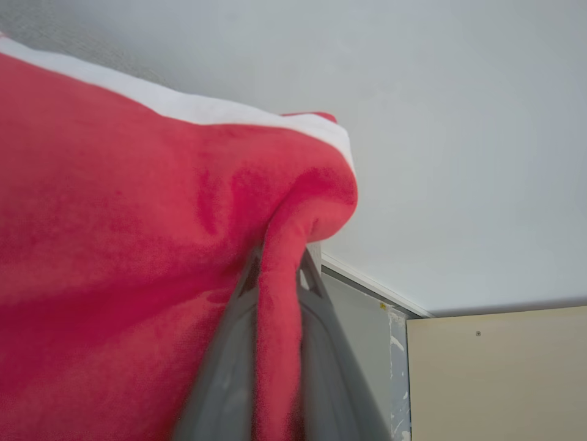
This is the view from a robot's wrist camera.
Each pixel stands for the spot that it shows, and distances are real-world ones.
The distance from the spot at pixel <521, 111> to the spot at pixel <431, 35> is 0.136 m.
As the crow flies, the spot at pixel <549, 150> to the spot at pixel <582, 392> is 0.529 m.
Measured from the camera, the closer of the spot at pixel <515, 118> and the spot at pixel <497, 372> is the spot at pixel <515, 118>.
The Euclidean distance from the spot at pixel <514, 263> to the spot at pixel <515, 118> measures 0.362 m.
